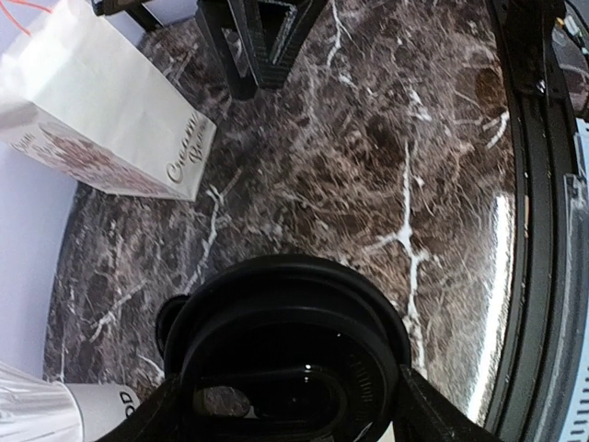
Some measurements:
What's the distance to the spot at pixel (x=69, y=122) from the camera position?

22.1 cm or so.

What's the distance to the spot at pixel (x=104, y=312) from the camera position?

41.4 cm or so.

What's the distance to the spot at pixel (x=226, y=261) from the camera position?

35.4 cm or so.

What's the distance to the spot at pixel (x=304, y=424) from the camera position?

8.6 cm or so.

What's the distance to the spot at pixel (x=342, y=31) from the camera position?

38.3 cm or so.

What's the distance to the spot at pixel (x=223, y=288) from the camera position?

9.4 cm or so.

